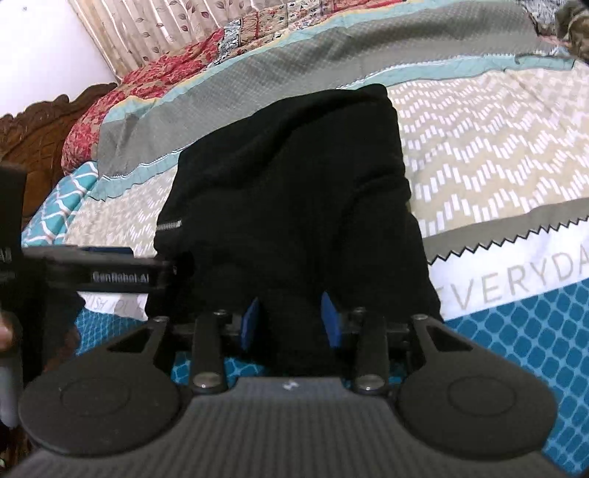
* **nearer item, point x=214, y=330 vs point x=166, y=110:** Point x=214, y=330.
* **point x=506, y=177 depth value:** 6.3 inches.
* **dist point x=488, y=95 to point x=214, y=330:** 14.6 inches.
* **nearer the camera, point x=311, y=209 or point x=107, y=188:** Point x=311, y=209.
